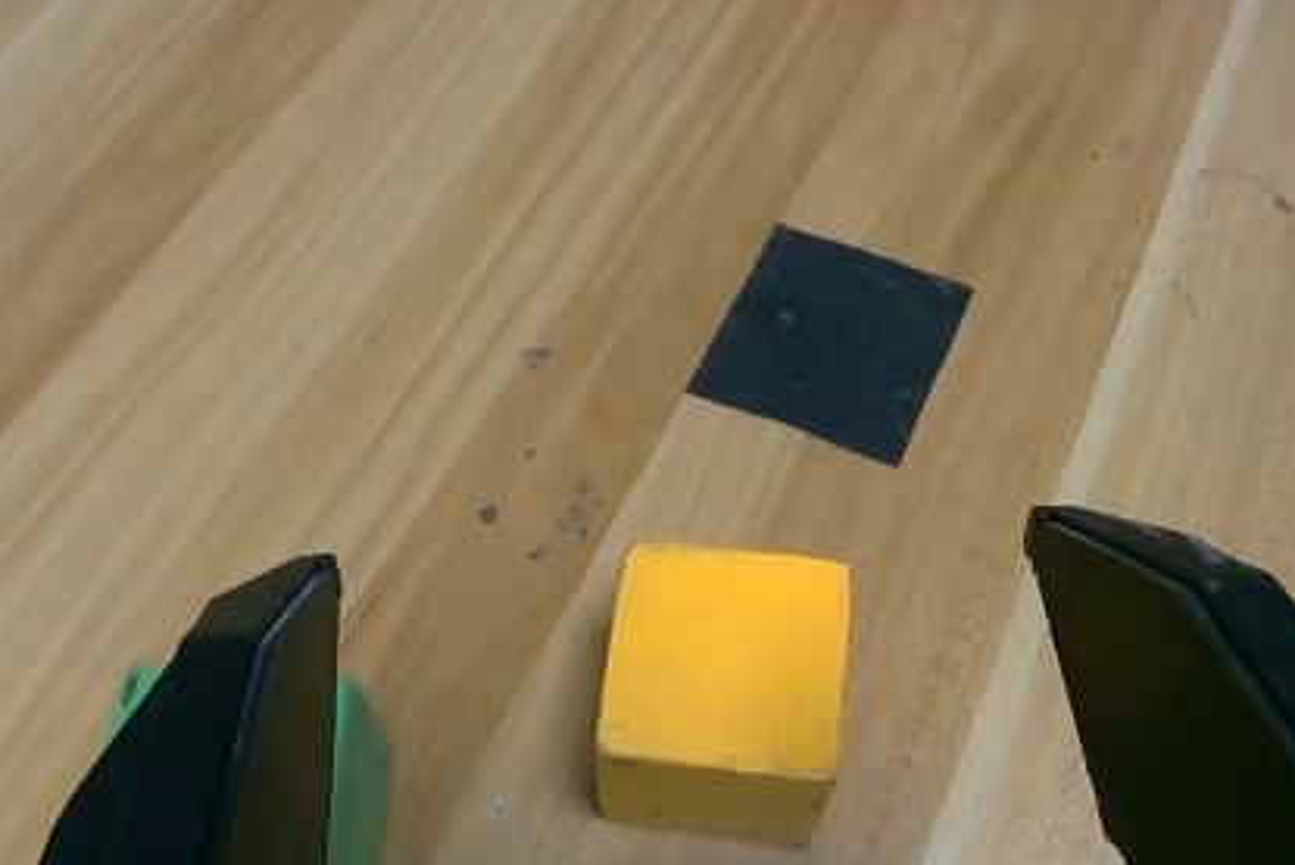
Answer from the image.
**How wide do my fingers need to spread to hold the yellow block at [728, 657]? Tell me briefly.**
1.5 inches

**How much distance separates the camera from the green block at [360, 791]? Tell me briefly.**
Somewhere near 8.7 inches.

